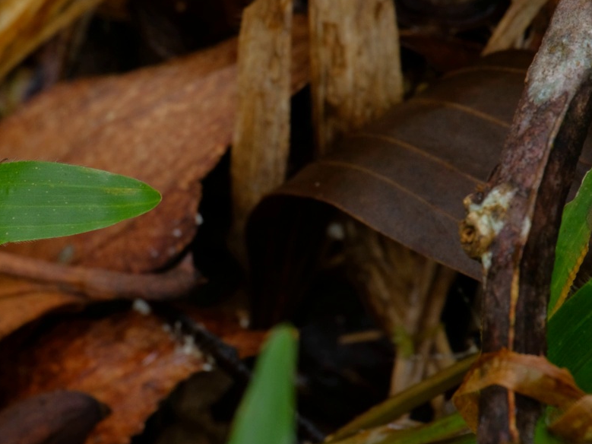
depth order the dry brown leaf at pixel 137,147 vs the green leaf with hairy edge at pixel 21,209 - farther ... dry brown leaf
